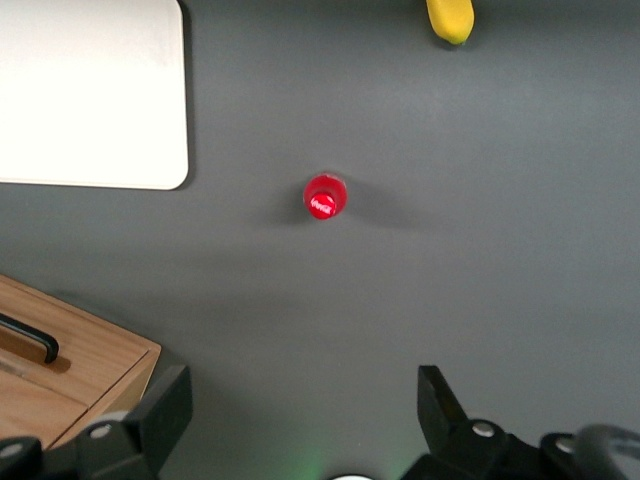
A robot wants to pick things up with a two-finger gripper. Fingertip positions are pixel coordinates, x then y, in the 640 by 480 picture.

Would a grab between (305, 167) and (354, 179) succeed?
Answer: No

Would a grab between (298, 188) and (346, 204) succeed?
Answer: Yes

